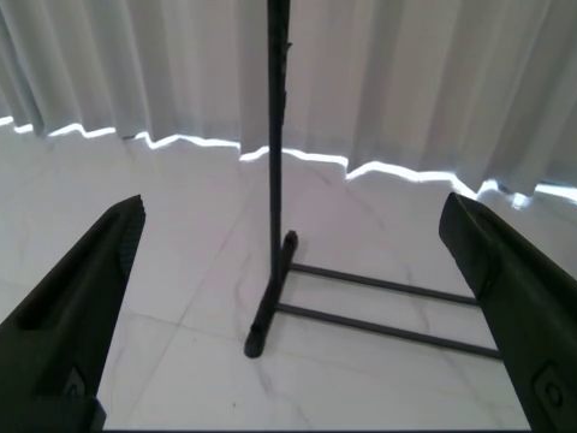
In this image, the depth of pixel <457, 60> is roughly 4.0 ft.
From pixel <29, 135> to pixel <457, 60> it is 5.4 ft.
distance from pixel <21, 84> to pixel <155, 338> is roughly 4.2 ft
